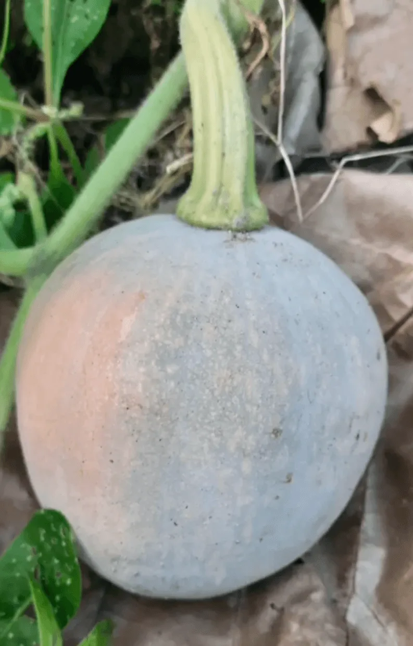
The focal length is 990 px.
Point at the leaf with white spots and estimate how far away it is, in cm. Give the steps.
Pixel: (57, 562)
Opposite edges: (45, 509), (69, 621)
Span in pixels = √((69 - 45)² + (621 - 509)²) = 115 px
Actual span ≈ 5.3 cm
Depth = focal length × actual span / span in pixels = 990 × 5.3 / 115 = 45.6 cm
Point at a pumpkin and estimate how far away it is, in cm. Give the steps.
Pixel: (197, 401)
Opposite edges: (140, 592), (251, 233)
Span in pixels = √((251 - 140)² + (592 - 233)²) = 376 px
Actual span ≈ 17.0 cm
Depth = focal length × actual span / span in pixels = 990 × 17.0 / 376 = 44.8 cm
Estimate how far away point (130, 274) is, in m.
0.453
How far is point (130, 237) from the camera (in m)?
0.473
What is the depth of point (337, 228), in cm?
54.6
